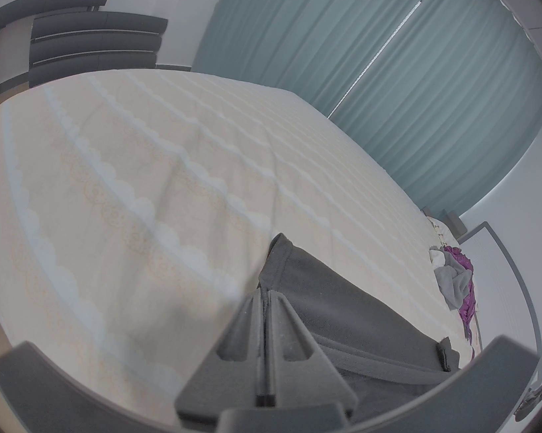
[request] Pixel (192, 186) is it farther from camera than pixel (362, 280)?
[reply] no
[request] If you measured from the camera, would pixel (309, 82) or pixel (296, 191) be closer? Tell me briefly.
[reply] Pixel (296, 191) is the nearer one.
[request] At what distance from the camera does pixel (208, 268) appear? No need to be exact. Tell me briefly.
[reply] 123 mm or so.
[request] Is pixel (280, 188) nearer than 400 mm to the camera or not?
[reply] yes
[request] How far is pixel (194, 281) from me, looking through this camera? No need to be exact. Tell me briefly.
[reply] That's 111 mm.
[request] Please compute the straight-line distance between pixel (192, 186) and pixel (296, 191). No need to be exact. Tell me briefly.
[reply] roughly 147 mm
